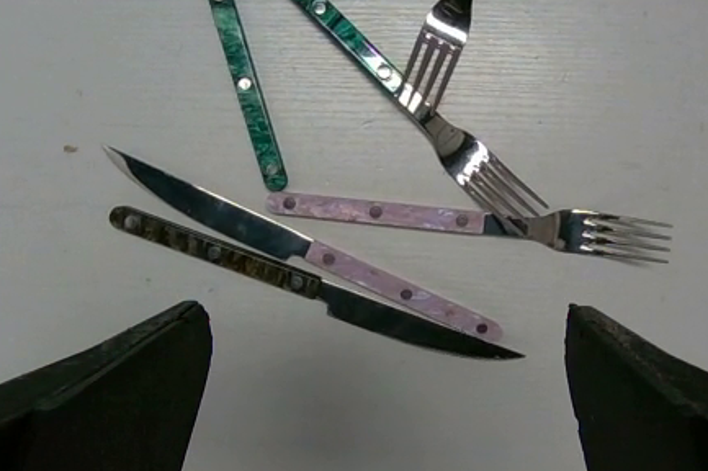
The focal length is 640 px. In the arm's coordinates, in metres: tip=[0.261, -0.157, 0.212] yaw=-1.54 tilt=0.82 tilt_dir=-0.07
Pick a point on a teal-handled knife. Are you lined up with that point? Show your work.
Teal-handled knife: pixel (241, 64)
Going straight down, the gripper lands at: (361, 252)
Offset right in the image: about -0.062 m
Offset up in the image: about 0.098 m
Image right, in the arm's axes = (cos(yaw), sin(yaw)) = (cos(-1.54), sin(-1.54)) = (0.031, -1.000)
Image up, in the arm's axes = (-sin(yaw), cos(yaw)) = (1.000, 0.031)
Move = offset right * image right + offset up * image up = -0.062 * (0.031, -1.000) + 0.098 * (1.000, 0.031) = (0.096, 0.065) m
Goal = tip + move = (0.261, -0.157) + (0.096, 0.065) = (0.357, -0.092) m
Distance to move = sqrt(0.096^2 + 0.065^2) = 0.116 m
Lined up (within 0.02 m)? 0.116 >= 0.02, so no
